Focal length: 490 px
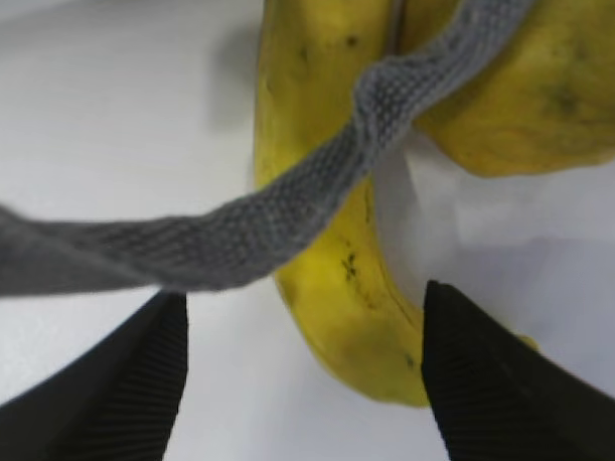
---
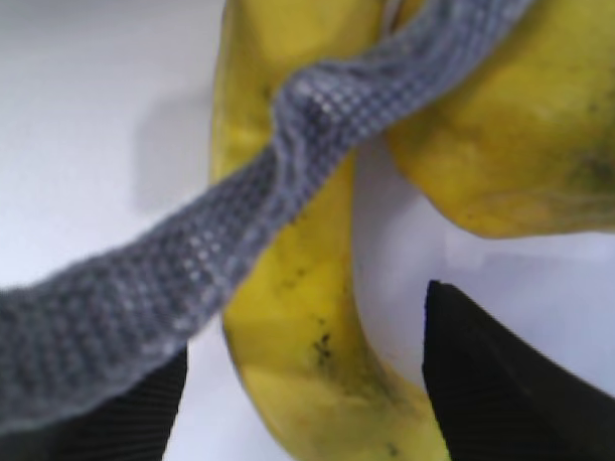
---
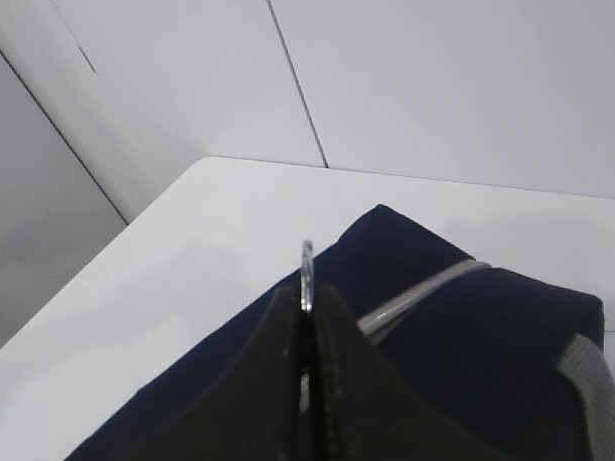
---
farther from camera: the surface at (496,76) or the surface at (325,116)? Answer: the surface at (325,116)
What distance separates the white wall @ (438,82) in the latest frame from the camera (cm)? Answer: 51.7 cm
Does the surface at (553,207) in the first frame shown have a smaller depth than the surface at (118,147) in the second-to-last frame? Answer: no
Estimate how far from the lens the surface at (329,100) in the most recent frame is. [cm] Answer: 61.8 cm
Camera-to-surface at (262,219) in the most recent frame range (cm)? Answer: 66.5 cm
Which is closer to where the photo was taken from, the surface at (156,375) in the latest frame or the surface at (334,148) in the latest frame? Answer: the surface at (156,375) in the latest frame
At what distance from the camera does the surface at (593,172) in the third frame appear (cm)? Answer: 49.4 cm
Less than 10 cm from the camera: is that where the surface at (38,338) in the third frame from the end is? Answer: no
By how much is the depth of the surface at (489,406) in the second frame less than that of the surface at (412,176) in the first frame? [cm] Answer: 9.2 cm
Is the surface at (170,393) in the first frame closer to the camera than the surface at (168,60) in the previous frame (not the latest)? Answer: yes
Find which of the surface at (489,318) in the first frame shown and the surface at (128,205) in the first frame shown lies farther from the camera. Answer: the surface at (128,205) in the first frame shown
